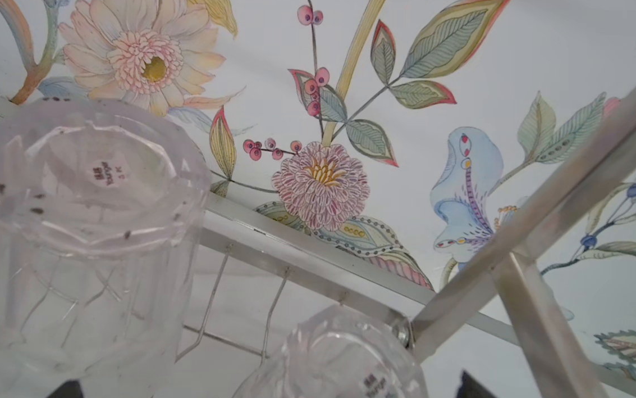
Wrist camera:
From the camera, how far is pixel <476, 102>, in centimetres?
It's 32.4cm away.
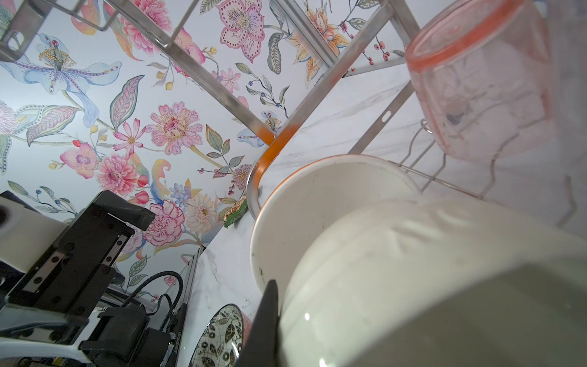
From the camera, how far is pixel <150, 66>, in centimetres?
It's 56.3cm away.
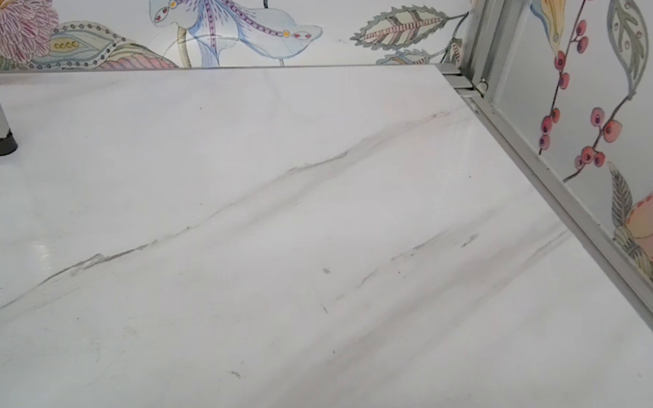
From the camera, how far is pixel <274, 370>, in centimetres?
It's 21.5cm away.
